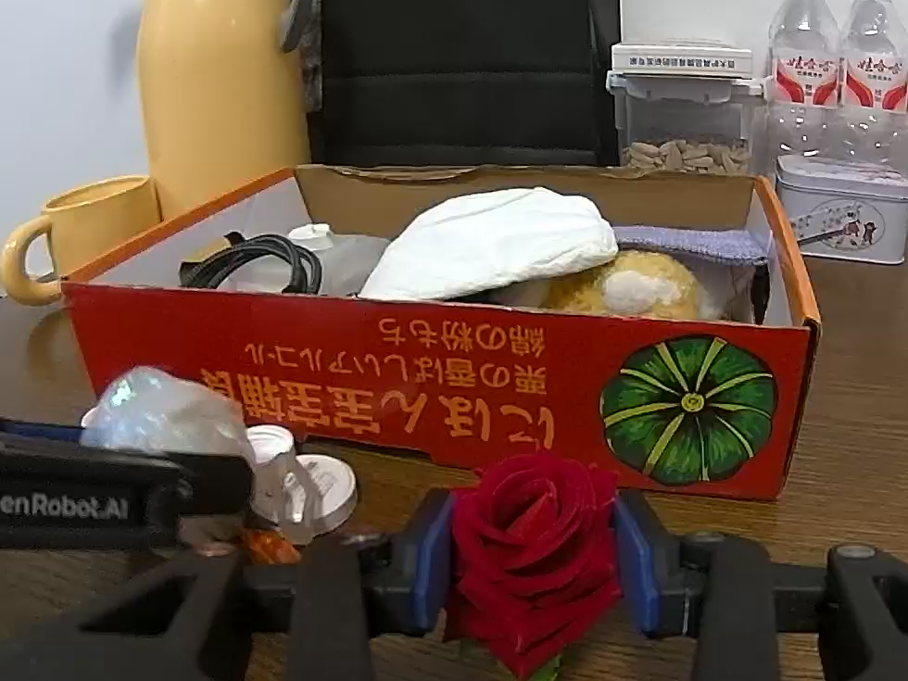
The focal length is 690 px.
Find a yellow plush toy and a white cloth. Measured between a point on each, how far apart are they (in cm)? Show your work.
Yellow plush toy: pixel (638, 282), depth ≈ 28.2 cm
White cloth: pixel (479, 240), depth ≈ 29.5 cm
Difference in the image plane ≈ 6.9 cm
Depth difference = 29.5 − 28.2 = 1.3 cm
Total distance = √(difference in the image plane² + depth difference²) = √(6.9² + 1.3²) = 7.0 cm
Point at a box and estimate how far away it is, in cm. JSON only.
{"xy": [469, 386], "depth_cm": 23.8}
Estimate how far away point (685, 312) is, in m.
0.29
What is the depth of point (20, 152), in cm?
89.2
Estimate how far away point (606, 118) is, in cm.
51.8
